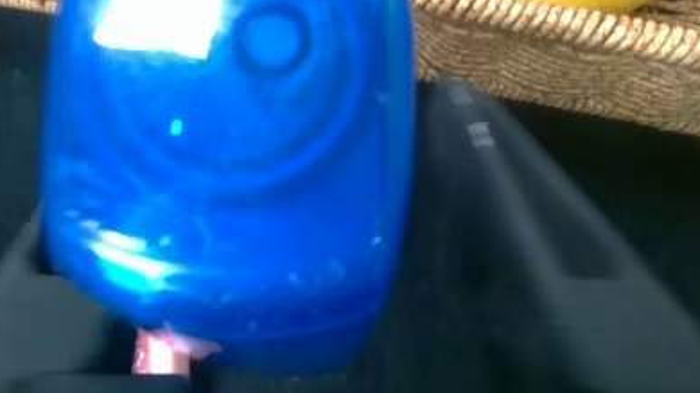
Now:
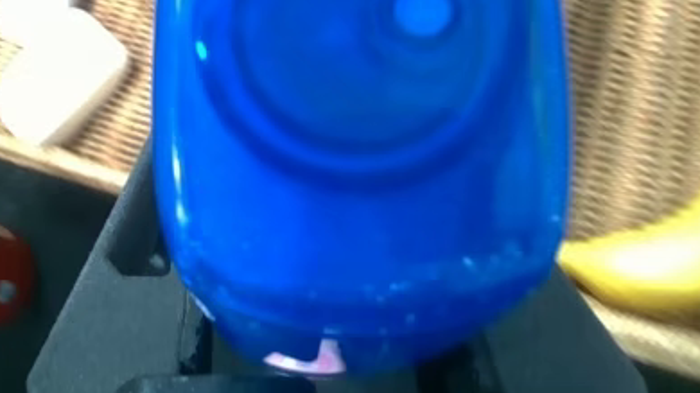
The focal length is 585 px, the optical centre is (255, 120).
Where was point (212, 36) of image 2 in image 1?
moved
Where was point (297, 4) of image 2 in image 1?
moved
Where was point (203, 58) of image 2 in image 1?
moved
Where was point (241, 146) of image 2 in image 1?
moved
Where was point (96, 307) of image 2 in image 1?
on the gripper
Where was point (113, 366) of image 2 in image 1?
on the gripper
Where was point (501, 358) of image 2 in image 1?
on the gripper
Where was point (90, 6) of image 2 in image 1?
out of view
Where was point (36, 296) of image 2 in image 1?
out of view
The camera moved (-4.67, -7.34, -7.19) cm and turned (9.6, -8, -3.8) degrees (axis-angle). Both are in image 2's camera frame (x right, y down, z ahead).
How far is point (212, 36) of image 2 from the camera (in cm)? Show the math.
In image 1: it moved, so can't triangulate
Depth ≈ 6.4 cm
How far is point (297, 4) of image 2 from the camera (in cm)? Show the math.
In image 1: it moved, so can't triangulate
Depth ≈ 6.4 cm
